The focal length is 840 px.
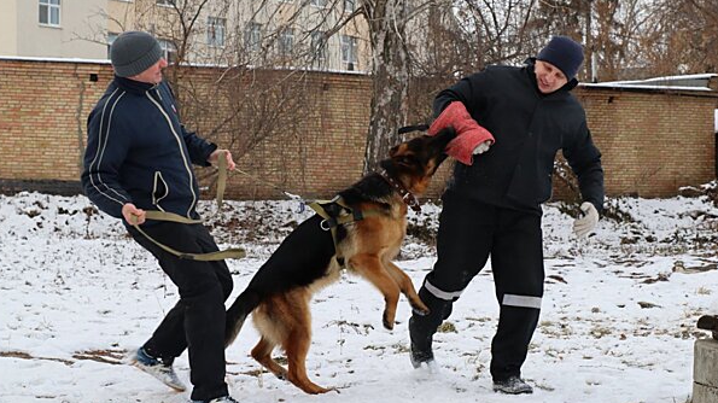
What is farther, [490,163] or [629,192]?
[629,192]

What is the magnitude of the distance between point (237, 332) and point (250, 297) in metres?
0.21

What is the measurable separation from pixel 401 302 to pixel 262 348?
3.59 m

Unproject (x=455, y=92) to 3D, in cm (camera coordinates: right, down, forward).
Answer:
(55, -62, 476)

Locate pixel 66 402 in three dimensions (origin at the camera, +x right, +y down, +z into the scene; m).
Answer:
(-1.60, 1.10, 4.60)

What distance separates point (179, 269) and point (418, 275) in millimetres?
6314

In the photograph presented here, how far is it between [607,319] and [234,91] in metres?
11.7

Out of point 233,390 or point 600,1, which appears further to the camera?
point 600,1

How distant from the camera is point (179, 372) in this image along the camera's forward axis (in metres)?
5.33

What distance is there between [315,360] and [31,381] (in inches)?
73.1

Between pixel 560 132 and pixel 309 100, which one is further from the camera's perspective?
pixel 309 100

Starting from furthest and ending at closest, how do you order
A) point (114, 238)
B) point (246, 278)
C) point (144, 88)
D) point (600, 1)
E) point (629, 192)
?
point (600, 1), point (629, 192), point (114, 238), point (246, 278), point (144, 88)

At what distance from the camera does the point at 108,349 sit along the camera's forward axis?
21.2 ft

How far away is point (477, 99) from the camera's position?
4779mm

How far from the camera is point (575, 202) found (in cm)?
2012

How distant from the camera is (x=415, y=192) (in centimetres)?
498

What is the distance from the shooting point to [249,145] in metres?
18.5

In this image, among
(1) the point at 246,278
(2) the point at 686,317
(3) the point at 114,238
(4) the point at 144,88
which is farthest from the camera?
(3) the point at 114,238

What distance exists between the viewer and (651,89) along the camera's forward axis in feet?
75.1

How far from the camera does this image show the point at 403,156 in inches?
195

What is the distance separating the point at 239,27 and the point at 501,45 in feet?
15.9

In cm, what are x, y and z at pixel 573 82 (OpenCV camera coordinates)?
(122, -67, 477)

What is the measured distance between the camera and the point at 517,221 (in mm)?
4749
